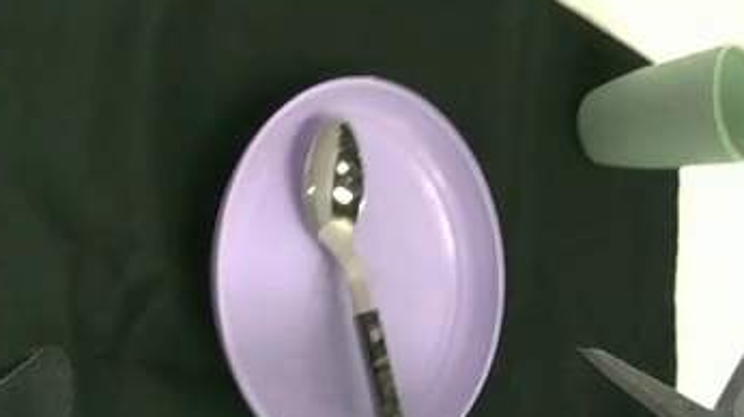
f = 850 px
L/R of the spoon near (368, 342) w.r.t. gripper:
right
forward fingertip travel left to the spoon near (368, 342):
0.155 m
